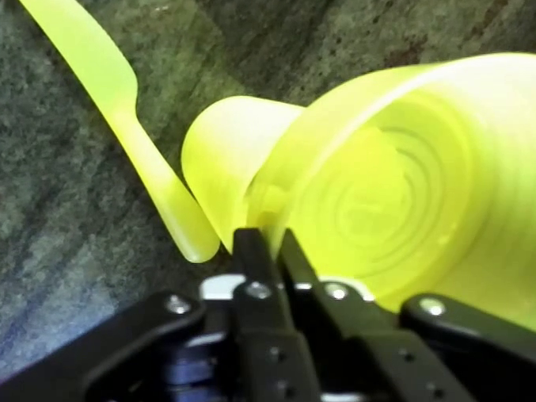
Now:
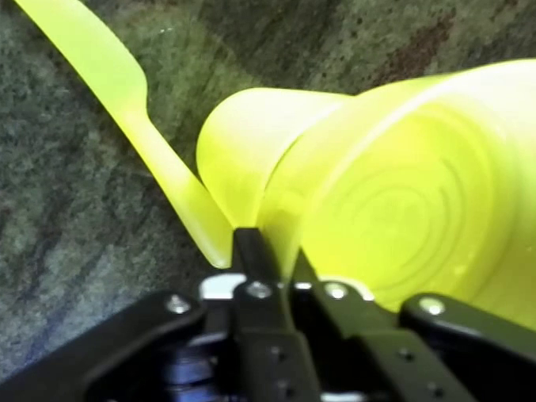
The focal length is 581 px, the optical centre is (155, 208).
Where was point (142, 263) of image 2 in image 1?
[121, 253]
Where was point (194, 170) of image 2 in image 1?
[176, 169]
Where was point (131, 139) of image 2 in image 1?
[118, 136]
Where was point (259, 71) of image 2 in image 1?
[242, 81]
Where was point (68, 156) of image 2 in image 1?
[58, 149]
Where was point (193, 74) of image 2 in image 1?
[181, 79]
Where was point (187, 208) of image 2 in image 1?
[166, 205]
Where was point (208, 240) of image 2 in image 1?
[184, 235]
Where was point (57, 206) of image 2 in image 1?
[44, 195]
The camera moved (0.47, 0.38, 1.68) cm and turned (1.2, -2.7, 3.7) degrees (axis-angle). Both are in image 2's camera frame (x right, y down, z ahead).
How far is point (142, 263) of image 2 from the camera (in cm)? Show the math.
Match in image 1: (121, 253)
Lens distortion: small
Corrected for the turn = (121, 253) rotated by (-1.2, 2.7, -3.7) degrees = (152, 266)
Parallax in x = 152 − 142 = 10 px
Pixels from centre = 152 − 155 = -3 px
Depth = (focal length × move right − pixels from centre × move ahead) / parallax = (581 × 0.47 − (-3) × 1.68) / 10 = (273.07 − (-5.04)) / 10 = 278.11 / 10 = 27.8 cm
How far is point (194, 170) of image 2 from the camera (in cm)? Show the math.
Match in image 1: (176, 169)
Lens distortion: small
Corrected for the turn = (176, 169) rotated by (-1.2, 2.7, -3.7) degrees = (201, 179)
Parallax in y = 179 − 170 = 9 px, too small to triangulate
Depth by eye ≈ 27.7 cm
